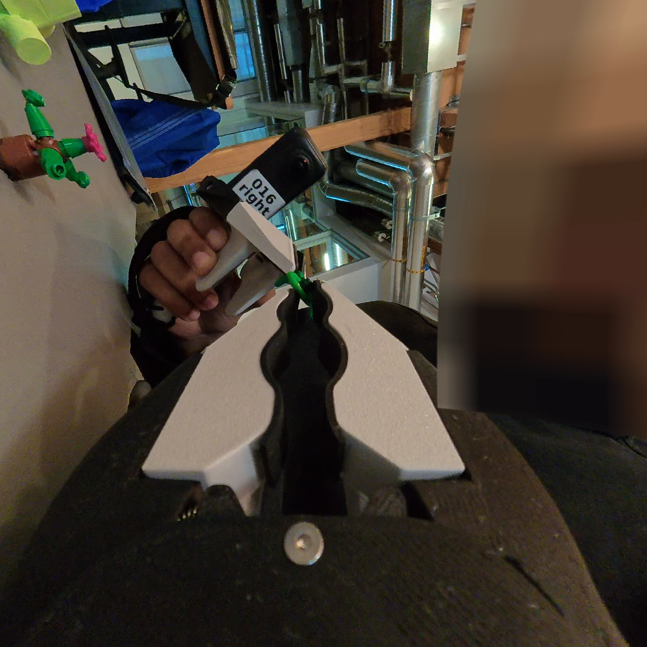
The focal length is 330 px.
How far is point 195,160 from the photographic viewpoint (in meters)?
2.087

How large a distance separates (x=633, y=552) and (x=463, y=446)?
0.242m

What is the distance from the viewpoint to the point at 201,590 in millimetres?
45

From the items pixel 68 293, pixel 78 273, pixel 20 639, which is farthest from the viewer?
pixel 78 273

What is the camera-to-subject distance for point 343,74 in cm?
364.8

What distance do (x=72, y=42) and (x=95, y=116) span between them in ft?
0.340

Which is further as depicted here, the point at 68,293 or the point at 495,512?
the point at 68,293

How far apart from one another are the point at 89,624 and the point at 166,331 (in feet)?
0.812

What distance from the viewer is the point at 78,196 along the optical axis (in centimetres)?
20.9

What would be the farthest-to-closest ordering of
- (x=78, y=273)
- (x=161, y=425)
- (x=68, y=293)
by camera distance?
1. (x=78, y=273)
2. (x=68, y=293)
3. (x=161, y=425)

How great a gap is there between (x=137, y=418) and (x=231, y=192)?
16.1cm

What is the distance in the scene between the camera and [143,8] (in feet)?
3.896

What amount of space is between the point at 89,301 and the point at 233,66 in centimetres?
156.7

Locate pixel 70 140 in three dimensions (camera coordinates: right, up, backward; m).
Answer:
(-0.109, 0.078, -0.134)

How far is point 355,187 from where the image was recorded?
4.025 meters

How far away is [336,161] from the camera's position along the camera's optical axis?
13.459 feet

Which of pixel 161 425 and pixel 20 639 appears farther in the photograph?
pixel 161 425

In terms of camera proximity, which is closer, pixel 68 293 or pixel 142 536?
pixel 142 536

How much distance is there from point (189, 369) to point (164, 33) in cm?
273.3

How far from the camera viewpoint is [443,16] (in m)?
2.182

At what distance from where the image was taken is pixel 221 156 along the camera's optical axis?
2529 millimetres

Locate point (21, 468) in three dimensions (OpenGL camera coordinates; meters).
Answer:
(-0.080, -0.038, -0.083)

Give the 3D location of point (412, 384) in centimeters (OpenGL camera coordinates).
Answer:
(2.3, -1.6, -8.6)
